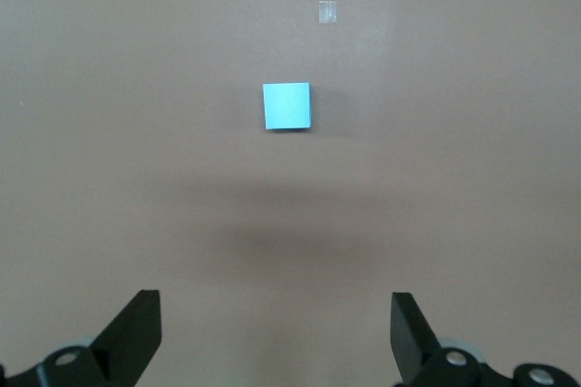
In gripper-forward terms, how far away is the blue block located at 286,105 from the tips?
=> 378mm
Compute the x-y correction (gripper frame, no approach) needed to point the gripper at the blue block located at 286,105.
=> left 12mm / up 92mm
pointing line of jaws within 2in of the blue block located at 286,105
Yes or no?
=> no
